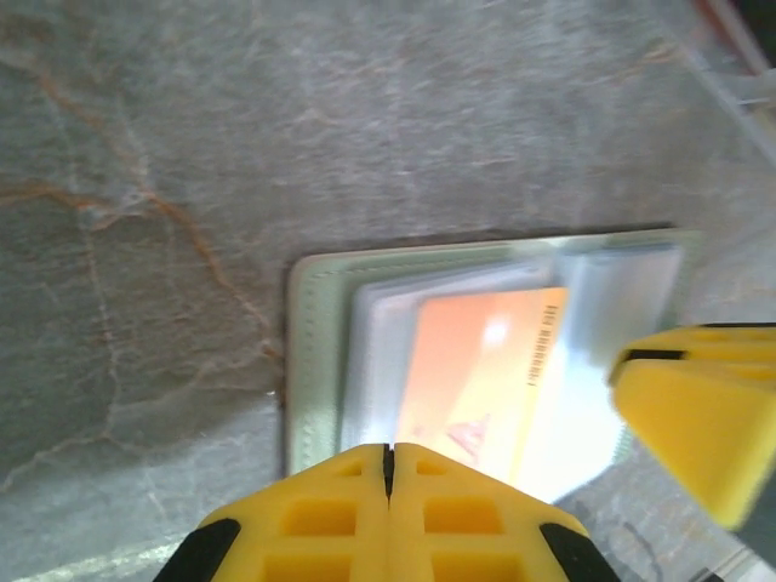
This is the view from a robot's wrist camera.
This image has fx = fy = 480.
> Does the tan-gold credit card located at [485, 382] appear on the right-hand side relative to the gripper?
yes
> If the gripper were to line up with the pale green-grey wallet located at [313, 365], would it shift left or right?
Relative to the end effector, the pale green-grey wallet located at [313, 365] falls on the left.
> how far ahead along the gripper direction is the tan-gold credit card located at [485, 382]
The tan-gold credit card located at [485, 382] lies ahead of the gripper tips, along the gripper axis, by 3.7 cm.
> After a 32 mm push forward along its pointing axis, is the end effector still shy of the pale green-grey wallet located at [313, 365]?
no
